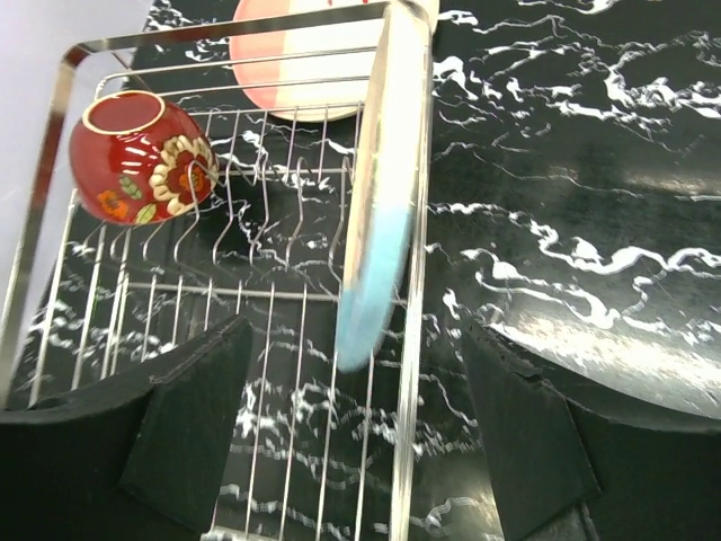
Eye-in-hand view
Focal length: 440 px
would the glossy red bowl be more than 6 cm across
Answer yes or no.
yes
